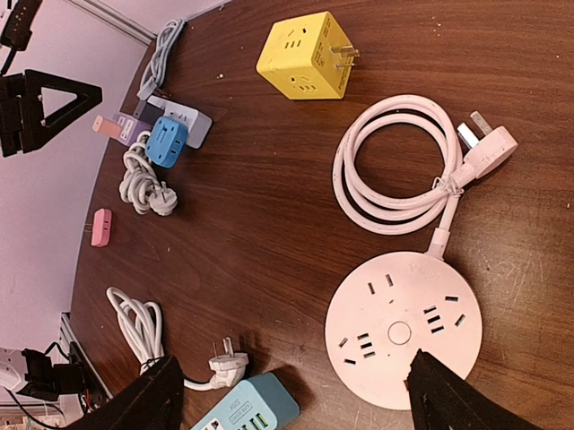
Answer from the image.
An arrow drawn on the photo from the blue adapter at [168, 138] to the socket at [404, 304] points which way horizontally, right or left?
right

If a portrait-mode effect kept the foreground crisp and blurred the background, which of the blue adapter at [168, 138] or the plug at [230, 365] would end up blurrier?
the blue adapter

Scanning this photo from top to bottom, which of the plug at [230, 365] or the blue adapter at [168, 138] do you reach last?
the plug

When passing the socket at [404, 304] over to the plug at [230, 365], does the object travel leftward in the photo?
yes

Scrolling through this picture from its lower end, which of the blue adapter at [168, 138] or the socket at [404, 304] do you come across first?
the socket

